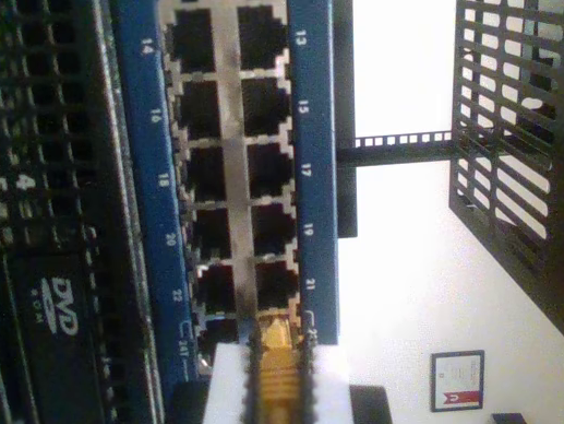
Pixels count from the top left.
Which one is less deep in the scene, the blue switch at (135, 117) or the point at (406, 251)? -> The blue switch at (135, 117).
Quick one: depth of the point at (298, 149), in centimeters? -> 14.9 centimeters.
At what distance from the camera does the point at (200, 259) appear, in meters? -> 0.157 meters.
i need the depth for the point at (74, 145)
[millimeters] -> 135 millimeters.
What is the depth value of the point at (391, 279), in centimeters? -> 396.5 centimeters.
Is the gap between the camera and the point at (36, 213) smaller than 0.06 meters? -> Nope.
